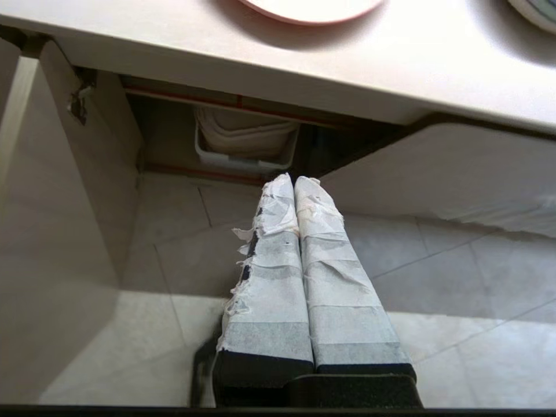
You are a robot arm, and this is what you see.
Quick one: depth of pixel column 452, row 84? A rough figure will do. ~37 cm
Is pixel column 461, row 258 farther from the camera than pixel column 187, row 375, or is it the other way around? pixel column 461, row 258
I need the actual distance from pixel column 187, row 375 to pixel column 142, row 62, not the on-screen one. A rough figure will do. ~102 cm
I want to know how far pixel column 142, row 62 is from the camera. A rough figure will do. ~33 cm
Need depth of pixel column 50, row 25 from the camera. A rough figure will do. ~28 cm
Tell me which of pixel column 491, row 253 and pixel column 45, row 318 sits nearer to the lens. pixel column 45, row 318
